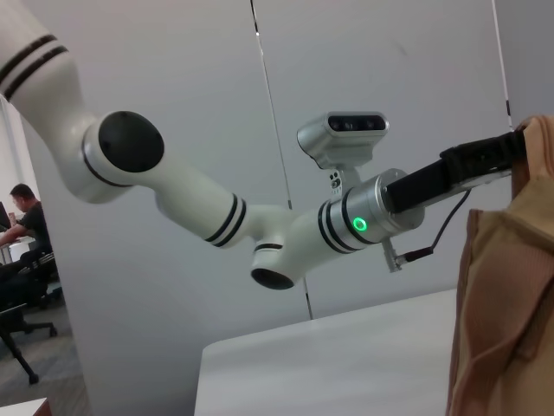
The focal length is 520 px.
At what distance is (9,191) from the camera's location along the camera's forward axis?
189.55 inches

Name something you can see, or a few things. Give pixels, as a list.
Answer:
- seated person (36, 227)
- bag (507, 294)

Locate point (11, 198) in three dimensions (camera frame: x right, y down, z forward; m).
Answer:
(-2.357, -0.099, 4.600)

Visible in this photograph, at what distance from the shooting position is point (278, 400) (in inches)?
26.35

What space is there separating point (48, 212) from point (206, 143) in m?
0.291

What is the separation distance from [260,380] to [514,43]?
2.193 ft

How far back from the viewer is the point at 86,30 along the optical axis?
33.47 inches

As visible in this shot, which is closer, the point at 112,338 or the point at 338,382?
the point at 338,382

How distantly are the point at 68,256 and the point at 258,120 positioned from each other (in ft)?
1.312

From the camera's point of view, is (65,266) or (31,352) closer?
(65,266)

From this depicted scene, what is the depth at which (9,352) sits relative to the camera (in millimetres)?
3702

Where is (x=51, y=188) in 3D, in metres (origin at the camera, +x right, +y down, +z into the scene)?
(-0.389, -0.035, 0.889)

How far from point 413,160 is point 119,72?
515 mm

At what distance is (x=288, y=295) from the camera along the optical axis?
94.4 cm

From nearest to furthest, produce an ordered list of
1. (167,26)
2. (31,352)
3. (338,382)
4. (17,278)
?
(338,382)
(167,26)
(31,352)
(17,278)

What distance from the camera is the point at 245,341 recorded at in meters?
0.896

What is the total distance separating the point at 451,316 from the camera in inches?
32.50

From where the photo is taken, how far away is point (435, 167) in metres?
0.420
